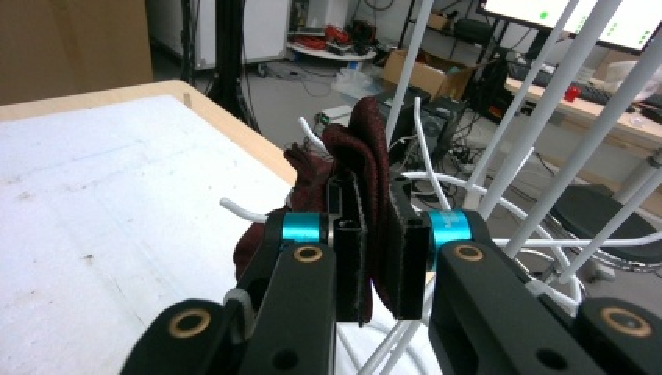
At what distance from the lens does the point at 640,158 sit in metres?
1.441

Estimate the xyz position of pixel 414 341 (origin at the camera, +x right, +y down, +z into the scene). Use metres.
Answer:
(0.082, 0.152, 0.332)

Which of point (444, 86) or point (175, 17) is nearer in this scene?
point (175, 17)

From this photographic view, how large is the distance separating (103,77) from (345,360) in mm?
1998

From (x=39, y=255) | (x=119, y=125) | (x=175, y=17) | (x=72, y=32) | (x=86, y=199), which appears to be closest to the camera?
(x=39, y=255)

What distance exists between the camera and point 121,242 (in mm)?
358

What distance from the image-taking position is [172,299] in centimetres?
32.0

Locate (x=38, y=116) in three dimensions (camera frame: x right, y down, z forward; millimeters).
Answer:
(-438, -105, 504)

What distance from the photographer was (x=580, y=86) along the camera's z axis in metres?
1.256

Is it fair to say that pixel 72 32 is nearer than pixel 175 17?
Yes

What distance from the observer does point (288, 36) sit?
274.7cm

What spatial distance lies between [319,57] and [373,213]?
123.85 inches

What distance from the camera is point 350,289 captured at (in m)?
0.087

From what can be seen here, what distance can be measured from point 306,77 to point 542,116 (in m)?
2.713

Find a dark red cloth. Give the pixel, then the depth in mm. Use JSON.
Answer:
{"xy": [367, 157], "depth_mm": 101}

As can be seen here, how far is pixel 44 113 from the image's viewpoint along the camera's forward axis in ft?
1.747

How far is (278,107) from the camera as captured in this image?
2.182 metres

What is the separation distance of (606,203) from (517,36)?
1989mm
